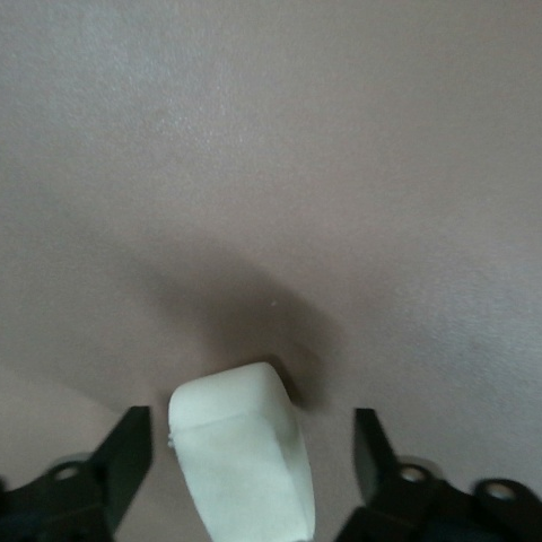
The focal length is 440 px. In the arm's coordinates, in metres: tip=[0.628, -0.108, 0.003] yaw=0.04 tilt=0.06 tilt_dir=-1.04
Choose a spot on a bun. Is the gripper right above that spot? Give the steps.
Bun: pixel (245, 457)
Going straight down, the gripper lands at: (251, 441)
Error right in the picture ~ -0.001 m
Error up in the picture ~ 0.008 m, ignoring height (the point only appears below the landing spot because of the viewpoint)
Picture right, in the arm's axes = (cos(yaw), sin(yaw)) = (cos(0.04), sin(0.04)) = (0.999, 0.040)
Picture up, in the arm's axes = (-sin(yaw), cos(yaw)) = (-0.040, 0.999)
Move = error right * picture right + error up * picture up = -0.001 * (0.999, 0.040) + 0.008 * (-0.040, 0.999) = (-0.001, 0.008) m
Target = tip + move = (0.628, -0.108) + (-0.001, 0.008) = (0.627, -0.100) m
Distance to move = sqrt((-0.001)**2 + 0.008**2) = 0.008 m
Lined up (within 0.02 m)? 0.008 < 0.02, so yes
